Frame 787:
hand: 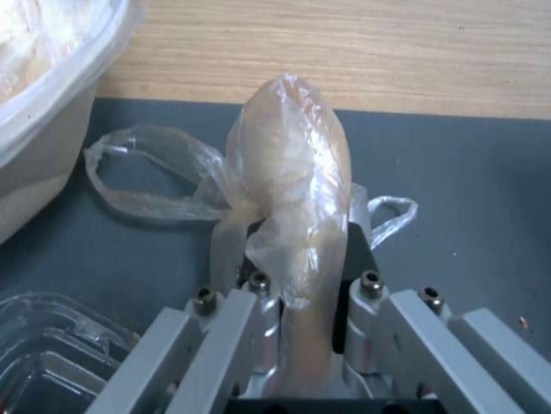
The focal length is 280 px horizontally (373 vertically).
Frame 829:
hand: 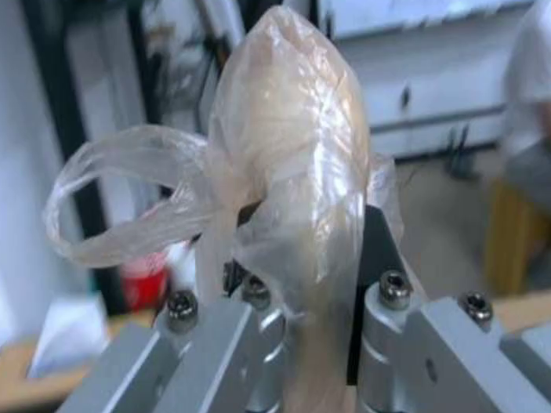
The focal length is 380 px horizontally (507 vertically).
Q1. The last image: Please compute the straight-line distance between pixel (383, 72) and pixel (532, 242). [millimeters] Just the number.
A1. 1235

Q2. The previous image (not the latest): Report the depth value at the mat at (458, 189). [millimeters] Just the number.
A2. 190

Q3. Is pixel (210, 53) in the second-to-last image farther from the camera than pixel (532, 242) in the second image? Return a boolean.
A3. False

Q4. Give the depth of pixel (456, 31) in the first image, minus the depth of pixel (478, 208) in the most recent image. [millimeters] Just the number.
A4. -1882

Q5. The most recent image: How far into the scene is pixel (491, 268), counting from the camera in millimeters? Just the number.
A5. 1728

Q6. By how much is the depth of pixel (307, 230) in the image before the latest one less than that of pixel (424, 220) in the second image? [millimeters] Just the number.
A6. 2053

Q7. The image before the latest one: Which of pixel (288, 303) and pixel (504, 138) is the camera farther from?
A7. pixel (504, 138)

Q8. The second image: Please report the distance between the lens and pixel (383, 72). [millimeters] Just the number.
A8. 2454

